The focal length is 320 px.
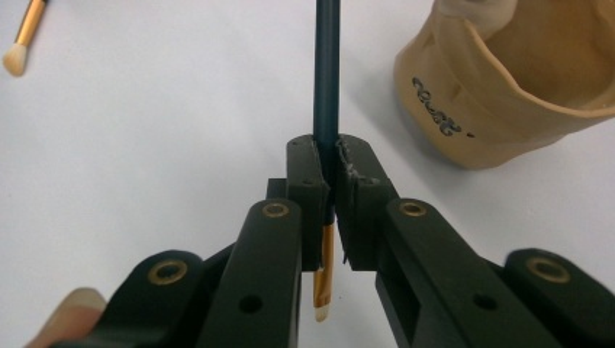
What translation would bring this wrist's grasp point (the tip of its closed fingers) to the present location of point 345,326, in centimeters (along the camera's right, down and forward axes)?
(1.1, 7.1, 4.7)

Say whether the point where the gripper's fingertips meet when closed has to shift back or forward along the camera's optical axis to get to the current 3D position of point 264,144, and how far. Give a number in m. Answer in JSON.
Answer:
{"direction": "forward", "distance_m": 0.073}

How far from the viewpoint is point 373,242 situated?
8.1 centimetres

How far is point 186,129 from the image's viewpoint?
0.629 ft

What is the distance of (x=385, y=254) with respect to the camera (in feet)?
0.250

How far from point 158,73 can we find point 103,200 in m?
0.086

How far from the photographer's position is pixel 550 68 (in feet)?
0.489

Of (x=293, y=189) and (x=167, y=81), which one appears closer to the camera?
(x=293, y=189)

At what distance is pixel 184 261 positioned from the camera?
0.062 meters

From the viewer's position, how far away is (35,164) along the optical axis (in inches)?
7.77

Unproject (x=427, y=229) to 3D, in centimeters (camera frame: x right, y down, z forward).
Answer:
(2.5, 1.2, 6.6)

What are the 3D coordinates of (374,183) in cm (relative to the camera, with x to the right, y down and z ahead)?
(1.7, 0.2, 7.6)

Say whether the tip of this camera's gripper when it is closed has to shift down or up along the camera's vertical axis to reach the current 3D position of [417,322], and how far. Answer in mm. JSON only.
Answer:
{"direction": "down", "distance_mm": 24}

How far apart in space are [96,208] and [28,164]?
0.190 feet

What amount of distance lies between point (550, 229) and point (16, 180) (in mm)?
310

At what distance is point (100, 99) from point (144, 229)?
9.2 cm

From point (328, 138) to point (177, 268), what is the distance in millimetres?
51

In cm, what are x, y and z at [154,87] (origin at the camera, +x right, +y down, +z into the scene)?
(-9.7, -5.5, 20.0)

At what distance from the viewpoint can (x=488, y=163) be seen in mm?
150

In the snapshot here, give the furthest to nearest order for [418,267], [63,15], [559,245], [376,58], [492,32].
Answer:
[63,15]
[376,58]
[559,245]
[492,32]
[418,267]

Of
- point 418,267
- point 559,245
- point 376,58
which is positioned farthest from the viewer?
point 376,58

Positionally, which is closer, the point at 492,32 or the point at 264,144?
the point at 492,32

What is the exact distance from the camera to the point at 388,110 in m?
0.182

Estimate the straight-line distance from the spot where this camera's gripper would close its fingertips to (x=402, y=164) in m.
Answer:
0.077

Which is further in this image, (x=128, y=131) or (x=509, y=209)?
(x=128, y=131)

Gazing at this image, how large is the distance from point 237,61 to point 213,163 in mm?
67

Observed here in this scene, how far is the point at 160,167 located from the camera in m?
0.188
